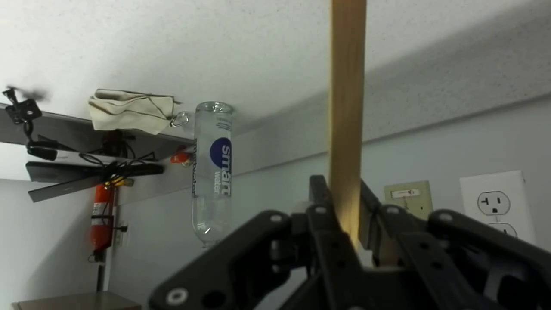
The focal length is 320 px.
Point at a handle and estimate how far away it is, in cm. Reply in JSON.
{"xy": [347, 95], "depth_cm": 13.0}
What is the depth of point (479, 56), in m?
0.416
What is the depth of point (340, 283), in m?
0.079
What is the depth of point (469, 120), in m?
0.424
